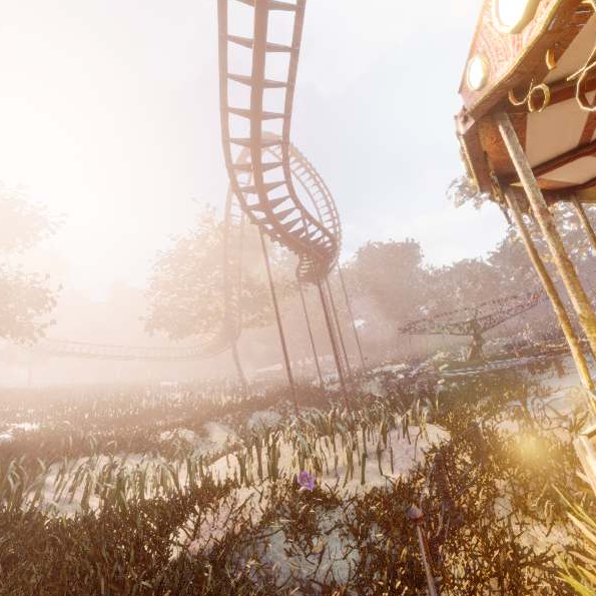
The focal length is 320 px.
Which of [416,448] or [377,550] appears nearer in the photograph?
[377,550]

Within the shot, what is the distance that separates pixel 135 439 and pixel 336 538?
1274 centimetres

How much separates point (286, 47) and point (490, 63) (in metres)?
8.66

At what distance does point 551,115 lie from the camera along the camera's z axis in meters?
3.00

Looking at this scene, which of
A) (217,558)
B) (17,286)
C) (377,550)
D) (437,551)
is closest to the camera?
(437,551)

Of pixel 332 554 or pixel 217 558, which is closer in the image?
pixel 217 558

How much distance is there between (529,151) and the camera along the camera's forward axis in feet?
11.8

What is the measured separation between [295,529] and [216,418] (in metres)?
15.4

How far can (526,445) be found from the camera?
6.76 m

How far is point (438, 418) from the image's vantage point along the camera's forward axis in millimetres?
11936

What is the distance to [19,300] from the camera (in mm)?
21069

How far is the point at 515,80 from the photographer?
2.23 meters

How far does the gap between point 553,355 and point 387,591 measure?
70.3ft

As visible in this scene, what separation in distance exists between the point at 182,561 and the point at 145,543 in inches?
35.1

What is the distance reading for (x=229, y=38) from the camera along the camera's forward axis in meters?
8.71

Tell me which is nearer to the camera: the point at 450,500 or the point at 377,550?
the point at 377,550

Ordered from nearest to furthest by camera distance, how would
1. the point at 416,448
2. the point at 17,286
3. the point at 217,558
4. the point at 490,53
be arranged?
the point at 490,53 → the point at 217,558 → the point at 416,448 → the point at 17,286

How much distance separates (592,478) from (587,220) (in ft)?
13.4

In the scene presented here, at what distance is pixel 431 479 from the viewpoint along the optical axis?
7.08m

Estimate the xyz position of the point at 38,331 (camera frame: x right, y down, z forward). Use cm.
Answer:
(-1778, 223, 2257)

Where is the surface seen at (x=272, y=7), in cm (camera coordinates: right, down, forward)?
(-64, -745, 803)

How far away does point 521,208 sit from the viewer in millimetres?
4846

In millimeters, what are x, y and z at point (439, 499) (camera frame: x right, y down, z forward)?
(2718, 3857, 6195)
